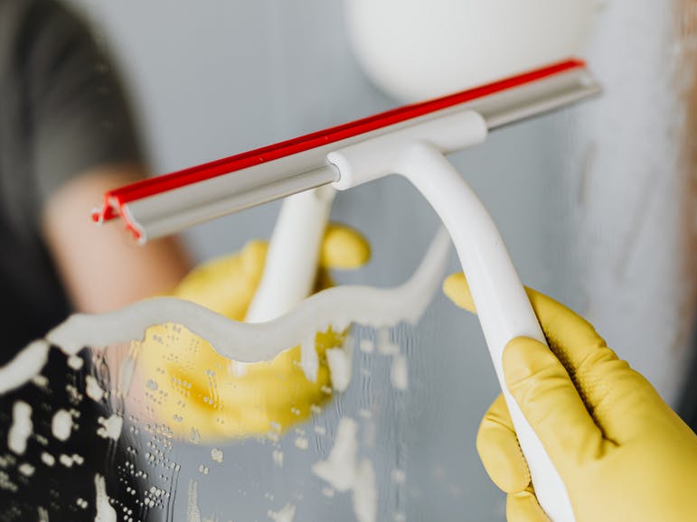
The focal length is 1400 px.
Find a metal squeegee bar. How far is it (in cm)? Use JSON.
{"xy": [313, 150], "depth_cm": 65.9}
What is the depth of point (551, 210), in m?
0.879
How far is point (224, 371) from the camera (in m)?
0.689
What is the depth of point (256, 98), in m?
0.707
